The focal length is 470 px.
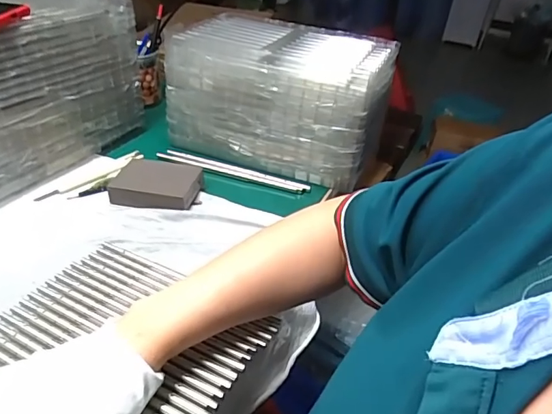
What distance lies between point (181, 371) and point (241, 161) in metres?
0.337

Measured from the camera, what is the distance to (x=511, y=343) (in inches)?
7.83

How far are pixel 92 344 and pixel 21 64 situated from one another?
33.7 cm

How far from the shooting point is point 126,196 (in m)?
0.553

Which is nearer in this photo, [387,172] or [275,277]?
[275,277]

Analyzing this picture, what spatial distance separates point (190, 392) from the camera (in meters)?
0.364

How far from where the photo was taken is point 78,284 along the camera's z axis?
44.5 centimetres

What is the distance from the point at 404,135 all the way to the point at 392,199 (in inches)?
79.17

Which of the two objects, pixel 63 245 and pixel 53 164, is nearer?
pixel 63 245

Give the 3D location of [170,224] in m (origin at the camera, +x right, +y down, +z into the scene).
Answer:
(-0.122, 0.020, 0.534)

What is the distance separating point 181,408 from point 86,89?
1.378ft

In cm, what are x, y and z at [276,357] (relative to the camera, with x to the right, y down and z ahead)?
(0.0, 16.3, 51.0)

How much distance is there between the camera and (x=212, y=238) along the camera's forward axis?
0.517 m

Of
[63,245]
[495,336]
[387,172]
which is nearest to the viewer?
[495,336]

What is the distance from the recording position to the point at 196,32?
2.031 ft

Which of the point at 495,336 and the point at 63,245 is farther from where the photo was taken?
the point at 63,245

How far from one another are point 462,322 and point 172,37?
20.67 inches

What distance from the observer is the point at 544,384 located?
191mm

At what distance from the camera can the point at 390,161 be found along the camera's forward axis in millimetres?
1891

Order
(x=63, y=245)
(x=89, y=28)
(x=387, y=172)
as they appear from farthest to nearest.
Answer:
1. (x=387, y=172)
2. (x=89, y=28)
3. (x=63, y=245)

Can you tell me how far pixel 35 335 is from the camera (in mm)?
397

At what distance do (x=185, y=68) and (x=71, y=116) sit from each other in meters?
0.157

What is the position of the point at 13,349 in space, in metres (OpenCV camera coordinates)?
(-0.219, 0.119, 0.383)
